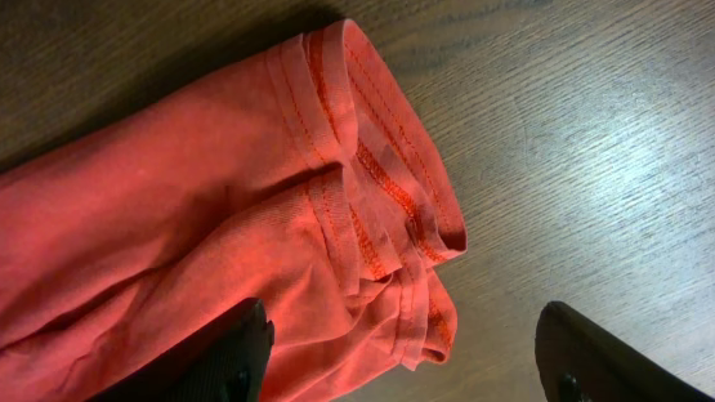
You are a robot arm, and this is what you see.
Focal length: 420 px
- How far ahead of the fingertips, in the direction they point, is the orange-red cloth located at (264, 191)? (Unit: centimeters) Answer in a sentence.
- Looking down the gripper's axis, the fingertips are behind the orange-red cloth located at (264, 191) by 7.3cm.
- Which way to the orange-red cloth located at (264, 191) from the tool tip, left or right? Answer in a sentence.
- Aligning the TCP with the orange-red cloth located at (264, 191) requires a shift to the left.
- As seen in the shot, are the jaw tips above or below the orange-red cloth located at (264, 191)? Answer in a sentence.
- The jaw tips appear below the orange-red cloth located at (264, 191) in the shot.
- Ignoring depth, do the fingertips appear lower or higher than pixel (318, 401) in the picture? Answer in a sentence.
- The fingertips are higher in the picture.
